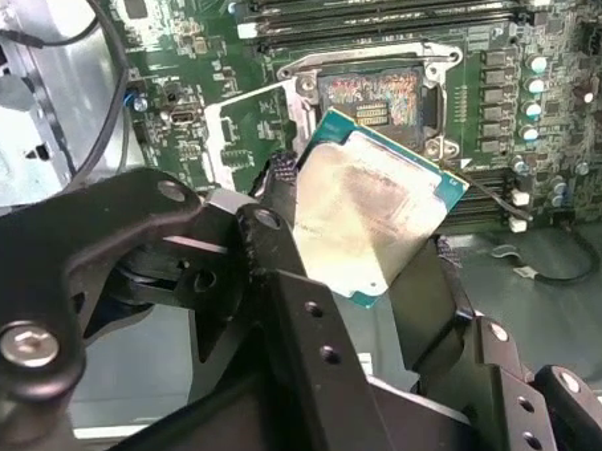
Of the spot at (572,64) and the spot at (247,257), the more remote from the camera is the spot at (572,64).
Of the spot at (500,235) and the spot at (402,163), the more remote from the camera is the spot at (500,235).
Of the spot at (68,244) and the spot at (301,224), the more remote from the camera is the spot at (301,224).
The camera is separated from the spot at (320,226) by 14.8 cm.
The estimated distance from the spot at (402,163) to the spot at (572,64) is 21.0 cm.
Measured in 3D, the distance from the spot at (320,226) to the spot at (247,257) is 5.1 cm.
